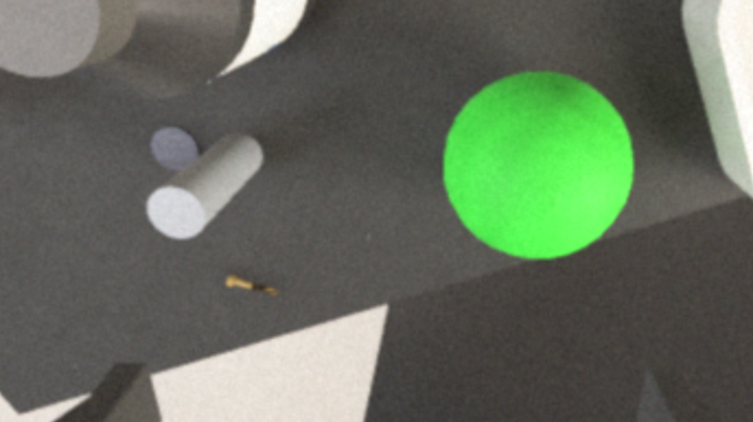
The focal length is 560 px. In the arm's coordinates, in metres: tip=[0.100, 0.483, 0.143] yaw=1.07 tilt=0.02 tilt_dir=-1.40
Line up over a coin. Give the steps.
Coin: at (174, 147)
Going straight down, the gripper lands at: (432, 159)
Gap right in the image ≈ -0.108 m
Gap up in the image ≈ 0.004 m
Image right, in the arm's axes = (cos(yaw), sin(yaw)) = (cos(1.07), sin(1.07)) = (0.480, 0.877)
Image up, in the arm's axes = (-sin(yaw), cos(yaw)) = (-0.877, 0.480)
Move = gap right · image right + gap up · image up = -0.108 · (0.480, 0.877) + 0.004 · (-0.877, 0.480) = (-0.055, -0.093) m
Target = tip + move = (0.100, 0.483) + (-0.055, -0.093) = (0.045, 0.390) m
Length of the move = √((-0.055)² + (-0.093)²) = 0.108 m
Already lined up (within 0.02 m)? 0.108 ≥ 0.02, so no
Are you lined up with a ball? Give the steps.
Ball: at (537, 165)
Going straight down, the gripper lands at: (432, 159)
Gap right in the image ≈ 0.035 m
Gap up in the image ≈ 0.022 m
Image right, in the arm's axes = (cos(yaw), sin(yaw)) = (cos(1.07), sin(1.07)) = (0.480, 0.877)
Image up, in the arm's axes = (-sin(yaw), cos(yaw)) = (-0.877, 0.480)
Move = gap right · image right + gap up · image up = 0.035 · (0.480, 0.877) + 0.022 · (-0.877, 0.480) = (-0.002, 0.041) m
Target = tip + move = (0.100, 0.483) + (-0.002, 0.041) = (0.098, 0.524) m
Length of the move = √((-0.002)² + 0.041²) = 0.041 m
Lined up (within 0.02 m)? 0.041 ≥ 0.02, so no
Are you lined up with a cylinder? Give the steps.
Cylinder: at (204, 186)
Going straight down, the gripper lands at: (432, 159)
Gap right in the image ≈ -0.075 m
Gap up in the image ≈ 0.007 m, ignoring height (the point only appears below the landing spot because of the viewpoint)
Image right, in the arm's axes = (cos(yaw), sin(yaw)) = (cos(1.07), sin(1.07)) = (0.480, 0.877)
Image up, in the arm's axes = (-sin(yaw), cos(yaw)) = (-0.877, 0.480)
Move = gap right · image right + gap up · image up = -0.075 · (0.480, 0.877) + 0.007 · (-0.877, 0.480) = (-0.042, -0.062) m
Target = tip + move = (0.100, 0.483) + (-0.042, -0.062) = (0.058, 0.421) m
Length of the move = √((-0.042)² + (-0.062)²) = 0.075 m
Lined up (within 0.02 m)? 0.075 ≥ 0.02, so no
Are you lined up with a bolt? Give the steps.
Bolt: at (250, 285)
Going straight down, the gripper lands at: (432, 159)
Gap right in the image ≈ -0.085 m
Gap up in the image ≈ -0.062 m
Image right, in the arm's axes = (cos(yaw), sin(yaw)) = (cos(1.07), sin(1.07)) = (0.480, 0.877)
Image up, in the arm's axes = (-sin(yaw), cos(yaw)) = (-0.877, 0.480)
Move = gap right · image right + gap up · image up = -0.085 · (0.480, 0.877) + (-0.062) · (-0.877, 0.480) = (0.014, -0.104) m
Target = tip + move = (0.100, 0.483) + (0.014, -0.104) = (0.114, 0.379) m
Length of the move = √(0.014² + (-0.104)²) = 0.105 m
Lined up (within 0.02 m)? 0.105 ≥ 0.02, so no
